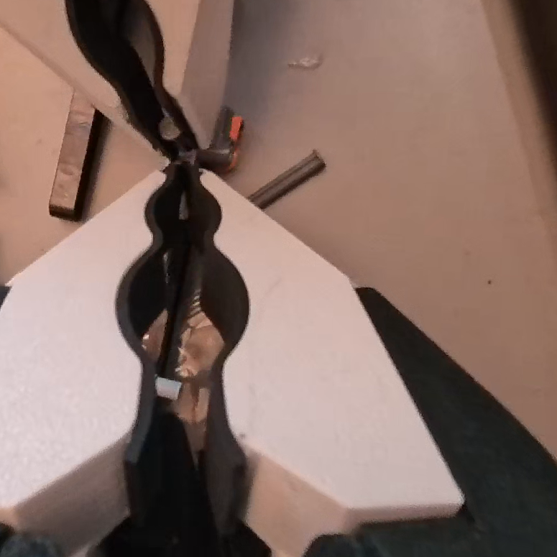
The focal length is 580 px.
far object point (39, 271) vs point (203, 381) - Point (203, 381).
camera depth of the dark axle at (285, 176) - 16 cm.
camera range to point (420, 284) - 16 cm.
farthest of point (93, 81) and point (494, 70) - Point (494, 70).
depth of point (250, 134) - 16 cm.
